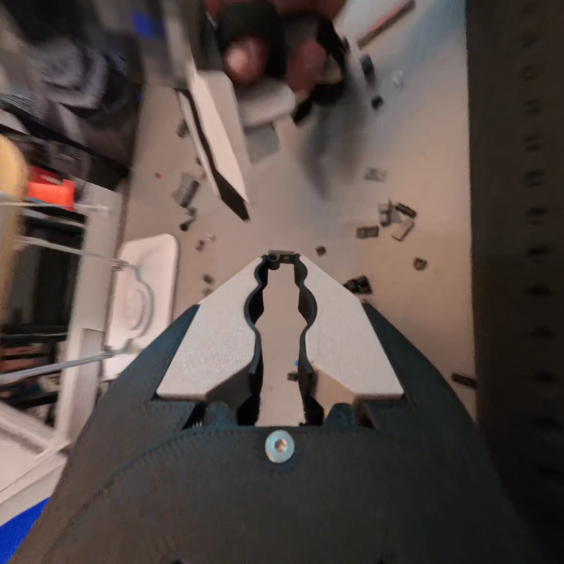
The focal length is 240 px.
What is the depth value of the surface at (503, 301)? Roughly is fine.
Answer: Roughly 13 centimetres
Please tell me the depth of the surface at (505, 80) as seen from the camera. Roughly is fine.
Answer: Roughly 14 centimetres
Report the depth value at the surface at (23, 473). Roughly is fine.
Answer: Roughly 19 centimetres
